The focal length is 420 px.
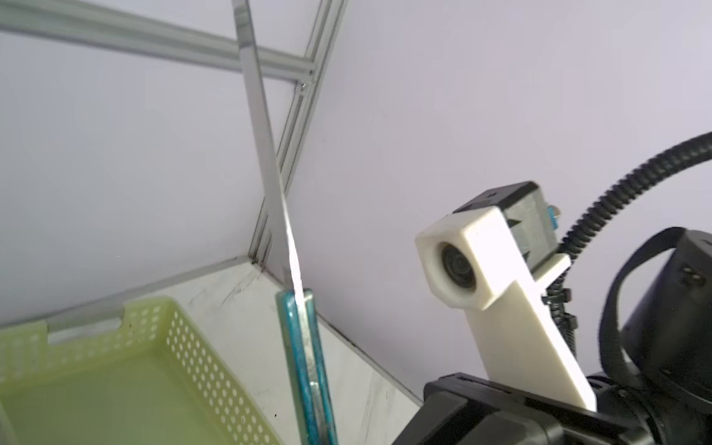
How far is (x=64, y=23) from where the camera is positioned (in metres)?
0.499

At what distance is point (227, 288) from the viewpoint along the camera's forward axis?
2.700 ft

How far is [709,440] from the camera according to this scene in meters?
0.174

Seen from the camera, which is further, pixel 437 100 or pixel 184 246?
pixel 184 246

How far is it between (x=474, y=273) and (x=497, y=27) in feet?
1.909

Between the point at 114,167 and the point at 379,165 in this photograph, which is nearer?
the point at 114,167

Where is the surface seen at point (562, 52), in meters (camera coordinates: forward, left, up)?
(0.580, -0.296, 0.225)

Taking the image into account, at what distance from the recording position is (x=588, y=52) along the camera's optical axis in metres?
0.562

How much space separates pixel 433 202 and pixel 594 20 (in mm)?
343

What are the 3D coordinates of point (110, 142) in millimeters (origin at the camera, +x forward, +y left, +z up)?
(613, 317, 95)

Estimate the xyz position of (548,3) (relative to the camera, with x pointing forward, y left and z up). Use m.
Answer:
(0.582, -0.274, 0.287)

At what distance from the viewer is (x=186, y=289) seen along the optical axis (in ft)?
2.576

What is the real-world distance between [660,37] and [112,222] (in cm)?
79.9

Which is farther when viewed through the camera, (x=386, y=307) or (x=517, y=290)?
(x=386, y=307)

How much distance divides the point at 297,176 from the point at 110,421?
19.78 inches

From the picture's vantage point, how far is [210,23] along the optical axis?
63.0cm

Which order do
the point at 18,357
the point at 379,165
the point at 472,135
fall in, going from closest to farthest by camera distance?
the point at 18,357 → the point at 472,135 → the point at 379,165

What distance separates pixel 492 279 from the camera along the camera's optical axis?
14.2cm

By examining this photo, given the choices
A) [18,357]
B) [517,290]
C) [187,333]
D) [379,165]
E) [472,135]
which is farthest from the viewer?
[379,165]

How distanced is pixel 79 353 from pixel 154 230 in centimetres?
22.1

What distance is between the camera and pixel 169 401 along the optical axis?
0.587 m

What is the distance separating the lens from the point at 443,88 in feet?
2.251

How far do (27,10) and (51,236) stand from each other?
0.883 feet
